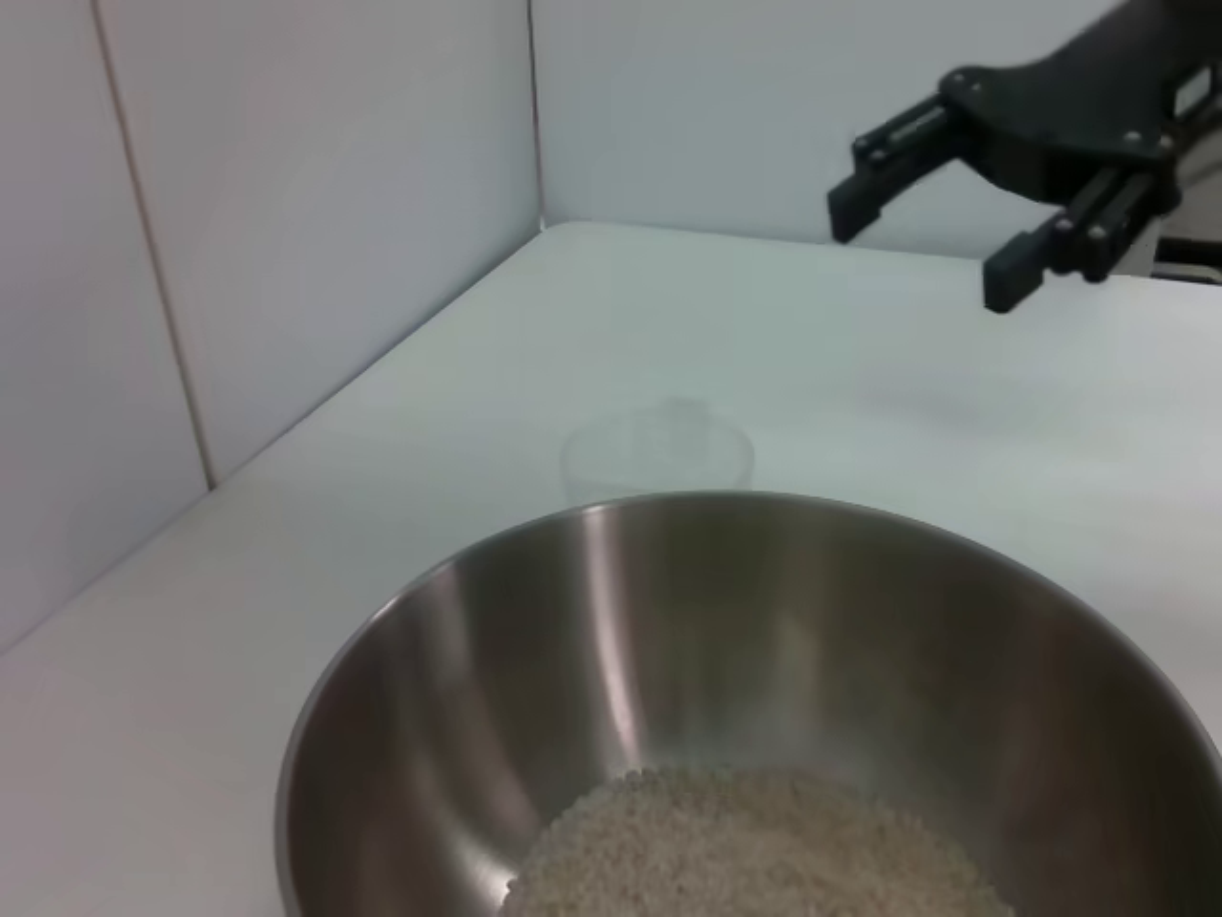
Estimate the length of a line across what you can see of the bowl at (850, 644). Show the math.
Physical size ≈ 20.0 cm
Opposite edges: (308, 704), (1184, 704)
Apparent size = 1184 − 308 = 876 px
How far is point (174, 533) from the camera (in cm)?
52.7
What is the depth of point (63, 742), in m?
0.417
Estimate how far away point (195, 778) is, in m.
0.399
